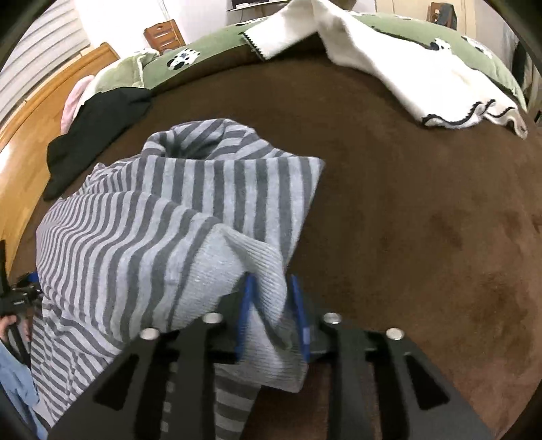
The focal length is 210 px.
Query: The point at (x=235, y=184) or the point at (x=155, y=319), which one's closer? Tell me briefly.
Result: Should be the point at (x=155, y=319).
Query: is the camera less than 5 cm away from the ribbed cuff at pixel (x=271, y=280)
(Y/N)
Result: N.
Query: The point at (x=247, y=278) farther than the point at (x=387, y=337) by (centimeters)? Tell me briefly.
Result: Looks like 4.4 cm.
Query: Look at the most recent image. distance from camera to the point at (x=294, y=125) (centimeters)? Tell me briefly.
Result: Around 24.5 cm.
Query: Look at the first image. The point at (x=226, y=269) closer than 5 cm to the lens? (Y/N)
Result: N.
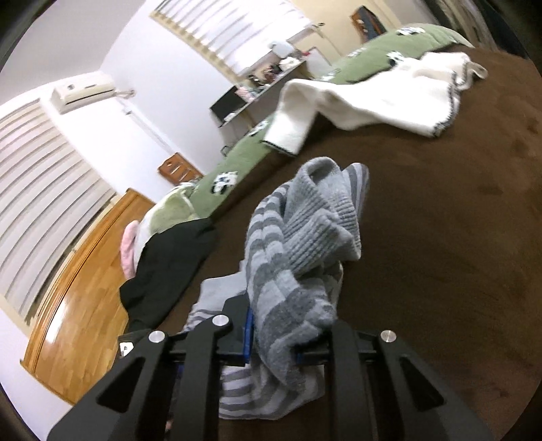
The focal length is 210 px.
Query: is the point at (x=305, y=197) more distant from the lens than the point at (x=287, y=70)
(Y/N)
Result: N.
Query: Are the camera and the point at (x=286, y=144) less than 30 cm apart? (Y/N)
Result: N.
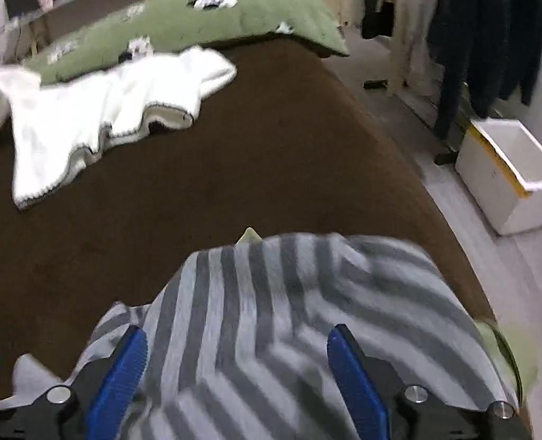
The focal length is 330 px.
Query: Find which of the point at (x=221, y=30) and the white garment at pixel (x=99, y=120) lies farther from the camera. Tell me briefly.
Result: the point at (x=221, y=30)
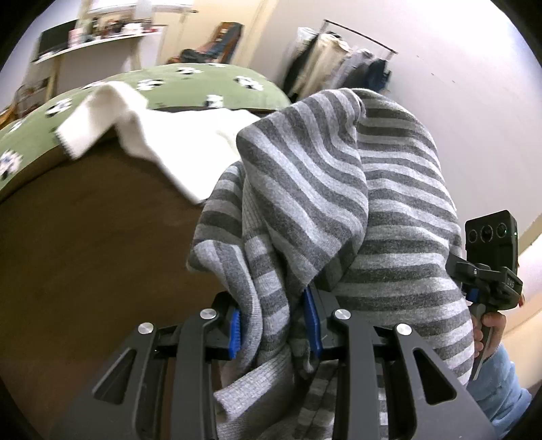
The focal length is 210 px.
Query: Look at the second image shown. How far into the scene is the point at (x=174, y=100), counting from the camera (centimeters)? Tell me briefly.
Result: Estimated at 182.5 cm.
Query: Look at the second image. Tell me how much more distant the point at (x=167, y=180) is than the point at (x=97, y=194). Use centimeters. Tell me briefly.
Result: About 70.2 cm.
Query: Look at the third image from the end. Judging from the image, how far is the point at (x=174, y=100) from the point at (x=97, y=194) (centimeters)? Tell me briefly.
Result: About 136.6 cm apart.
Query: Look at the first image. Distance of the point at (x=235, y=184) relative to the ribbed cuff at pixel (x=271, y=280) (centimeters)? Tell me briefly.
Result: Somewhere around 9.3 cm.
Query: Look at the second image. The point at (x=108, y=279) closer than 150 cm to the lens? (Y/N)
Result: Y.
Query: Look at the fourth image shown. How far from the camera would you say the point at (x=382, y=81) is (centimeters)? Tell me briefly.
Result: Roughly 108.7 cm.
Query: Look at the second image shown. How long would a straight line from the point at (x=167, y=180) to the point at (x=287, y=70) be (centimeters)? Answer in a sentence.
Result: I'd say 146.7 cm.
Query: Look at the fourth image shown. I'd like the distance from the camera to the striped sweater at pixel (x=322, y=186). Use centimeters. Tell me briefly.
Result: Roughly 11.8 cm from the viewpoint.
